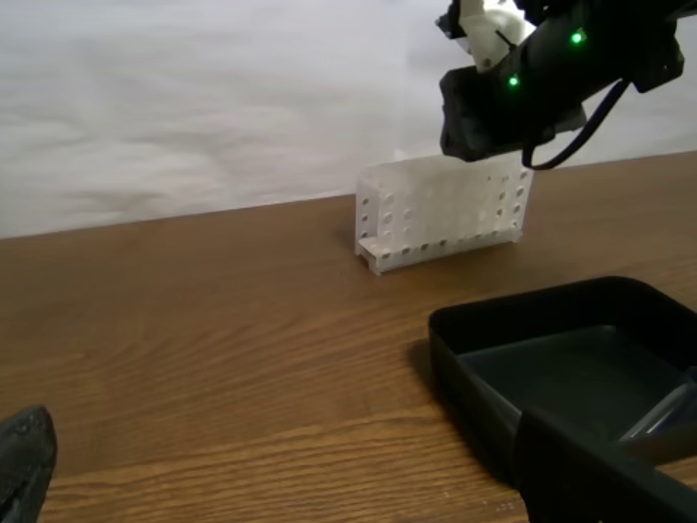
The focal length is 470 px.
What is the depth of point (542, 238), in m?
0.524
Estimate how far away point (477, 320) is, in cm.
35.4
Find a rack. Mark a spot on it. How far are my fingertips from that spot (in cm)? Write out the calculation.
Where the fingertips would meet: at (281, 437), depth ~ 9.6 cm
Rack: at (443, 217), depth ~ 48.1 cm
Forward = object depth - fingertip depth = 48.1 - 9.6 = 38.5 cm
Right of the fingertips ~ 16.7 cm
Down from the fingertips ~ -8.2 cm
Distance = sqrt(forward**2 + right**2 + down**2) = sqrt(38.5**2 + 16.7**2 + (-8.2)**2) = 42.8 cm
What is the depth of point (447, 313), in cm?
34.7
